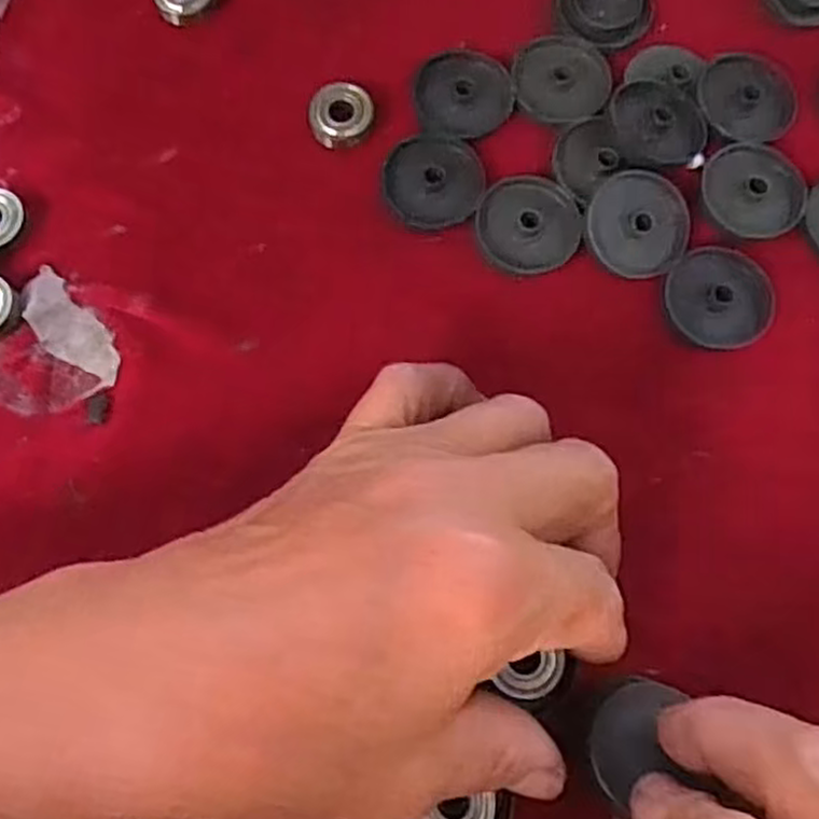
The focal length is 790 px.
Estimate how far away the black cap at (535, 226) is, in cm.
25.6
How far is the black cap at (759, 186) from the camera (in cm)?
25.9
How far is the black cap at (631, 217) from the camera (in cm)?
25.5
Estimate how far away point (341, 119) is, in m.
0.263
